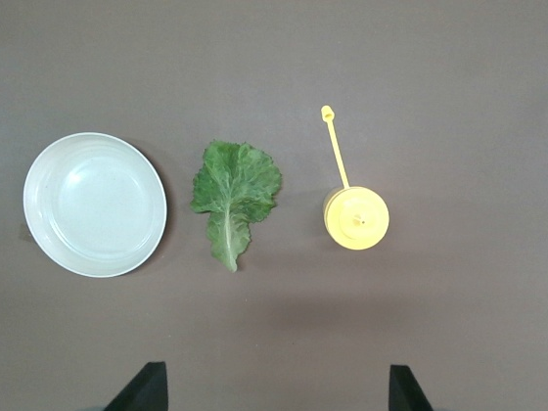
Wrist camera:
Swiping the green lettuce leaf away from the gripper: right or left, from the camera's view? Left.
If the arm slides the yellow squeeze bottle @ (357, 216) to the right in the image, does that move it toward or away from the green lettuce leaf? Away from.
